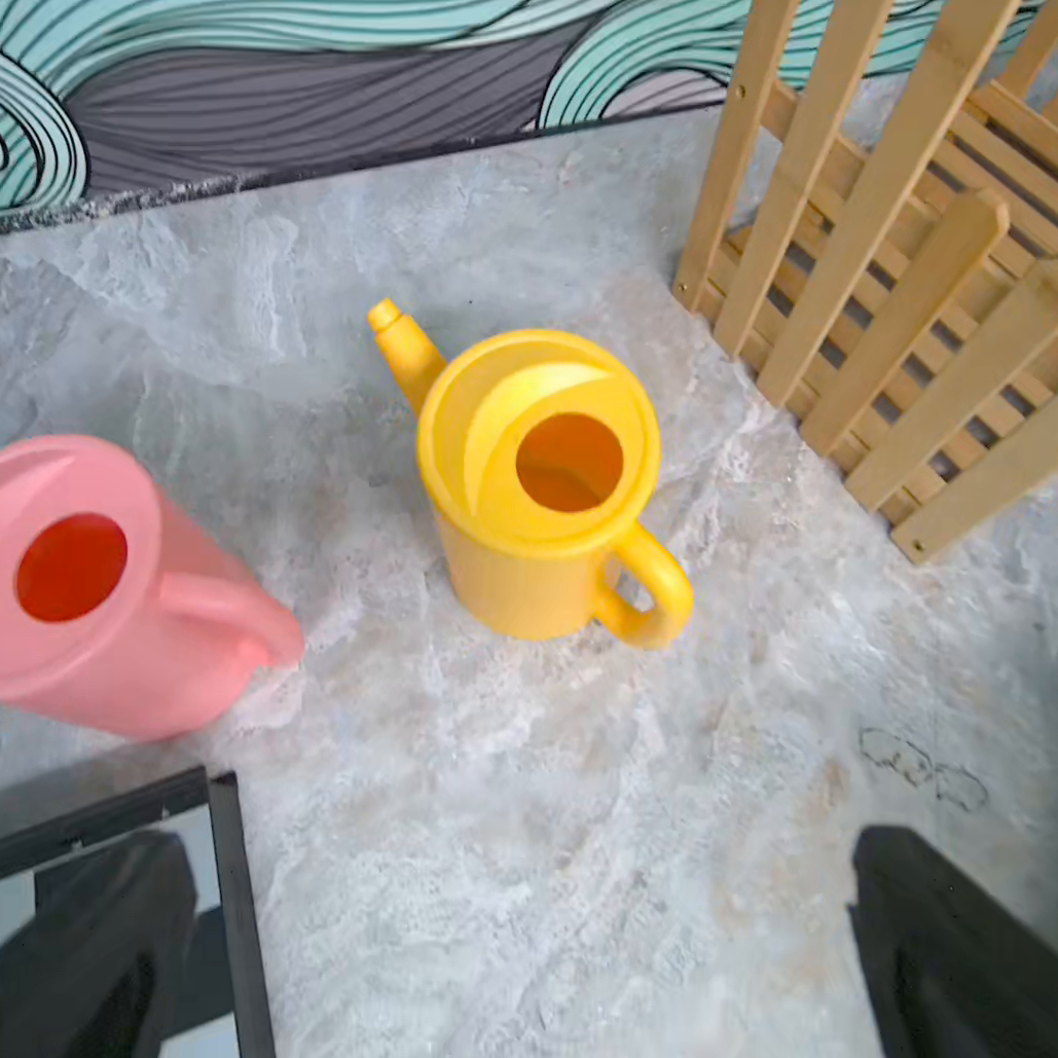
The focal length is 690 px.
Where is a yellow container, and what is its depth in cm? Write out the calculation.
Pixel: (540, 430)
Edges: (433, 502), (657, 430)
Apparent size = sqrt((657 - 433)**2 + (502 - 430)**2) = 235 px
Physical size ~ 8.9 cm
Depth = focal length * physical size / apparent size = 690 * 8.9 / 235 = 26.1 cm
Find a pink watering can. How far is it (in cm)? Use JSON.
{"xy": [114, 597], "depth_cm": 24.2}
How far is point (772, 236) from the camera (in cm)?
34.1
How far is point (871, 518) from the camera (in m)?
0.373
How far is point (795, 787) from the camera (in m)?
0.321
